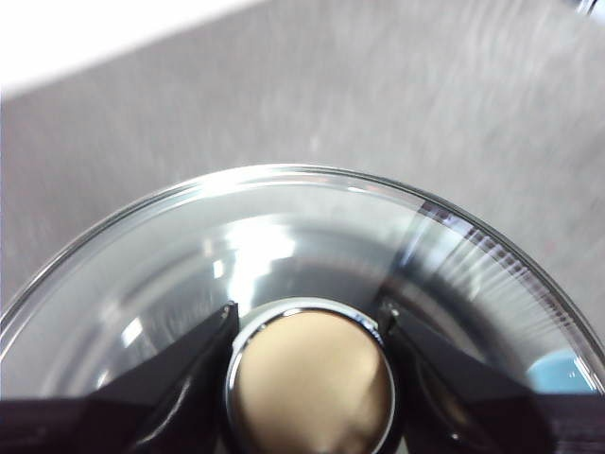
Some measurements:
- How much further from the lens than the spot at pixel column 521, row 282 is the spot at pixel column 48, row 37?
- It's 0.337 m deeper.
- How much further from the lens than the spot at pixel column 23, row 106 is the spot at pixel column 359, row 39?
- It's 0.113 m deeper.
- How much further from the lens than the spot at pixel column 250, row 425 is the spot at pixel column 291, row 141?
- It's 0.407 m deeper.
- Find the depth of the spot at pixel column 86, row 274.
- 0.175 m, roughly.
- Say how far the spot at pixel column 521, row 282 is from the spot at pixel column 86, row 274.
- Around 0.177 m.
